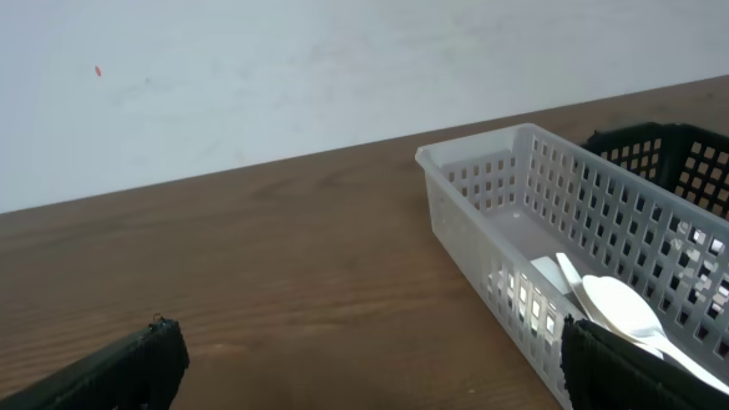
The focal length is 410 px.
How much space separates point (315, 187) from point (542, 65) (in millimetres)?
400

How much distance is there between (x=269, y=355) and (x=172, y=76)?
40.6 centimetres

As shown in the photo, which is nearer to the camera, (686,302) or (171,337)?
(171,337)

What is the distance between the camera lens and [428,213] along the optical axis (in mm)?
449

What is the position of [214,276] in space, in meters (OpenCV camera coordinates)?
(-0.147, 0.070, 0.399)

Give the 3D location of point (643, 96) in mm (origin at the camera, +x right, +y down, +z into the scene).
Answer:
(466, -181, 662)

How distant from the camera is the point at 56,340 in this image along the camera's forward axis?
13.70 inches

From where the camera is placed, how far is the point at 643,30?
62.1 cm

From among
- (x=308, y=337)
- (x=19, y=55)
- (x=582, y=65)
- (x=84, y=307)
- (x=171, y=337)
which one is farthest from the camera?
(x=582, y=65)

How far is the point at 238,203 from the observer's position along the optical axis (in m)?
0.517

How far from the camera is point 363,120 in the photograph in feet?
1.996

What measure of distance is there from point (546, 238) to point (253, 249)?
0.295 meters

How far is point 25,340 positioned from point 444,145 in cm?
40.9

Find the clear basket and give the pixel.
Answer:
[514,187]

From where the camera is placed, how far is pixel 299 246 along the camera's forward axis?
42.5 centimetres

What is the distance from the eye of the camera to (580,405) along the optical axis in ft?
0.286

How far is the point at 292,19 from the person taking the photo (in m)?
0.524

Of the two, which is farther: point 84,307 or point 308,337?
point 84,307
